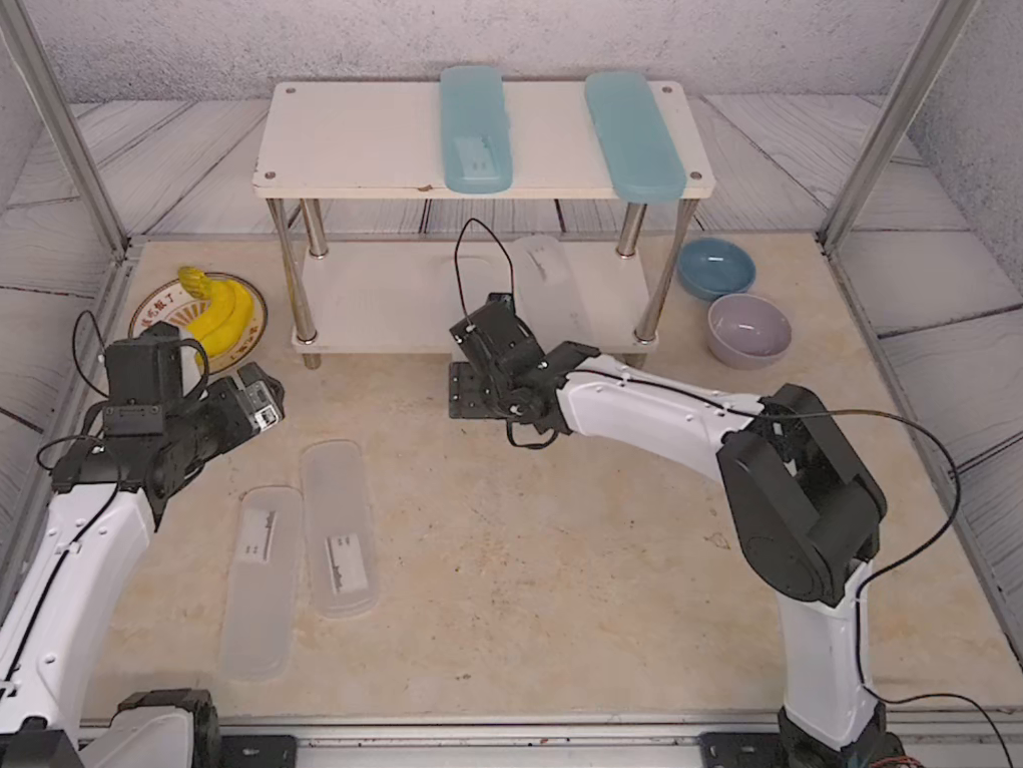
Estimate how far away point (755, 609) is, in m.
0.859
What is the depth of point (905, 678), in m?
0.810
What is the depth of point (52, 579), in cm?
48.5
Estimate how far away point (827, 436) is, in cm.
54.3
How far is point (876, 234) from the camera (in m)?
1.176
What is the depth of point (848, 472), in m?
0.540
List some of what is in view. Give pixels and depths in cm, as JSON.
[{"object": "blue ceramic bowl", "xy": [710, 269], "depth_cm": 116.9}, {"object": "yellow toy banana bunch", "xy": [222, 316], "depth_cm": 106.5}, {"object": "decorated round plate", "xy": [167, 302], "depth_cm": 114.5}, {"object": "lilac ceramic bowl", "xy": [744, 331], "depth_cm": 108.1}, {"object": "white two-tier shelf", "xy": [375, 254], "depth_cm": 112.7}]
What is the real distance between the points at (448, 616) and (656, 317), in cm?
45.4
